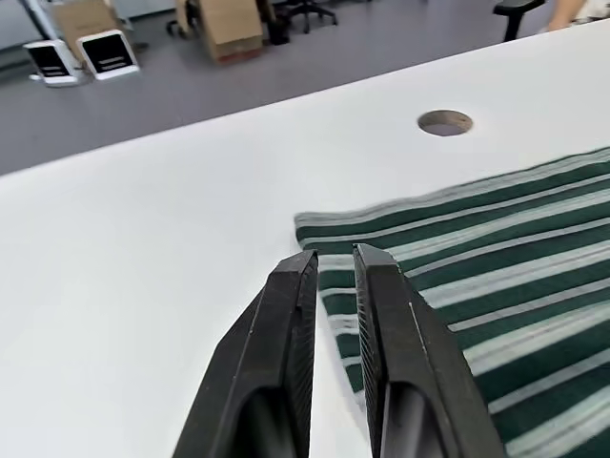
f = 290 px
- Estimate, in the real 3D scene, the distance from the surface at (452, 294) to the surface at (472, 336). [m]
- 0.030 m.
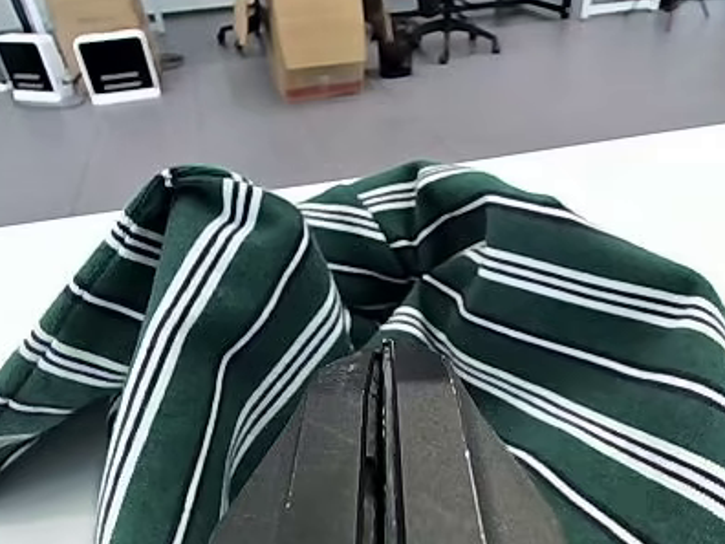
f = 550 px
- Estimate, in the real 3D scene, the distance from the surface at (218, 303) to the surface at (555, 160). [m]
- 0.319 m.
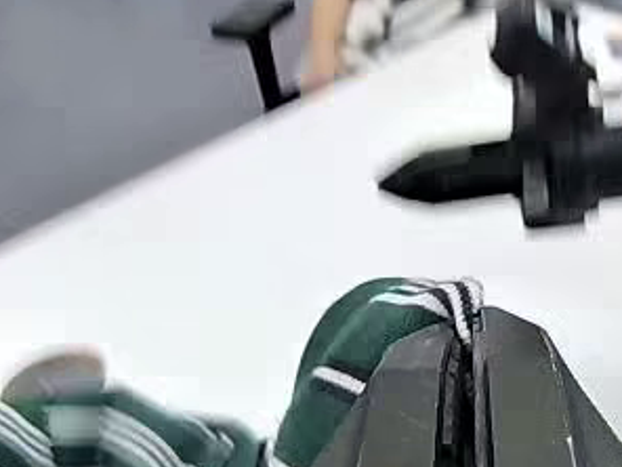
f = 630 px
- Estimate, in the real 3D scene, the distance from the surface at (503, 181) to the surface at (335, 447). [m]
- 0.246 m.
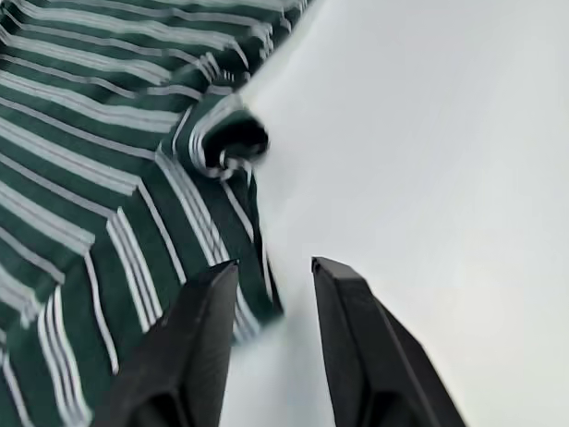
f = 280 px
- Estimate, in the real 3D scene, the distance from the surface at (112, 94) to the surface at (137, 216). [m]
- 0.114 m.
